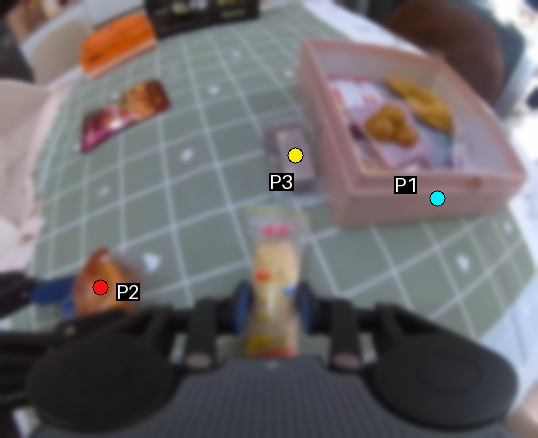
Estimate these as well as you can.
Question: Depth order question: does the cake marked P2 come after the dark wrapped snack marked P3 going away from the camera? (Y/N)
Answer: N

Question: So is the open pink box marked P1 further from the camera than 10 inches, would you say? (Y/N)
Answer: N

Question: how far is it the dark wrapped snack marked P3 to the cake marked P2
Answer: The real-world distance between the dark wrapped snack marked P3 and the cake marked P2 is approximately 7.4 inches.

